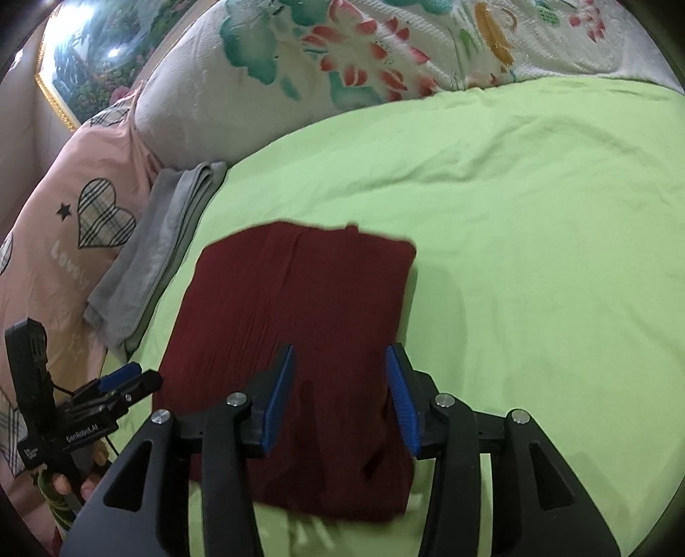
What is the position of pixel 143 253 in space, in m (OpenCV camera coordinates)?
(-0.464, -0.064, 0.496)

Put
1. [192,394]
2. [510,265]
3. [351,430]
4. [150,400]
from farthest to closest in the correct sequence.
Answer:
[150,400] → [510,265] → [192,394] → [351,430]

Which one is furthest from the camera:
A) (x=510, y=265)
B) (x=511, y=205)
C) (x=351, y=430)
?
(x=511, y=205)

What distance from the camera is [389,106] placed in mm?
363

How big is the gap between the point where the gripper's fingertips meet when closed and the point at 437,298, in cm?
10.9

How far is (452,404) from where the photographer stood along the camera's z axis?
71mm

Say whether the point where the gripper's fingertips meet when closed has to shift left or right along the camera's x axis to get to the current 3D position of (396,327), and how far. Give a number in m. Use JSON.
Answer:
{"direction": "right", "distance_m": 0.035}

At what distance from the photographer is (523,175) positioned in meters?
0.207

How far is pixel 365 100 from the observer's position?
1.270 ft

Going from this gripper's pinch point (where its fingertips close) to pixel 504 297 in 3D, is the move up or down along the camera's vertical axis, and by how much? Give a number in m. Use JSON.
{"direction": "up", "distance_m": 0.023}

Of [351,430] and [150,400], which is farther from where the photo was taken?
[150,400]

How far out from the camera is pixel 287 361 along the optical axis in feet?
0.347

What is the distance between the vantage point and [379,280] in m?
0.181

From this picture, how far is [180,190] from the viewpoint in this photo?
1.654 ft

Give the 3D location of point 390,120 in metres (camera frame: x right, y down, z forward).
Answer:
(0.080, -0.248, 0.346)

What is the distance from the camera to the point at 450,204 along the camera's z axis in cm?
24.5

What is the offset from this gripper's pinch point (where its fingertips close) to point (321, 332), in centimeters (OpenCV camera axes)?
(-1.2, -0.4, 3.6)

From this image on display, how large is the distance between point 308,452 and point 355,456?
0.024 metres

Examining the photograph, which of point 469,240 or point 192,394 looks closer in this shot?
point 192,394

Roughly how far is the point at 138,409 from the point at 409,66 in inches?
27.33

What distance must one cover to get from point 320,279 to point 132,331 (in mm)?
421

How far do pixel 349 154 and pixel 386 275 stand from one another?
0.801 ft

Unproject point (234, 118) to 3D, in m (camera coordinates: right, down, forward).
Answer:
(-0.221, -0.344, 0.446)

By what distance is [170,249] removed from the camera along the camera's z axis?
0.456 metres

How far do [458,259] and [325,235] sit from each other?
12.4 centimetres

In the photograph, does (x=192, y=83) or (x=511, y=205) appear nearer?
(x=511, y=205)

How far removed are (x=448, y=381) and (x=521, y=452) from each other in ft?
0.384
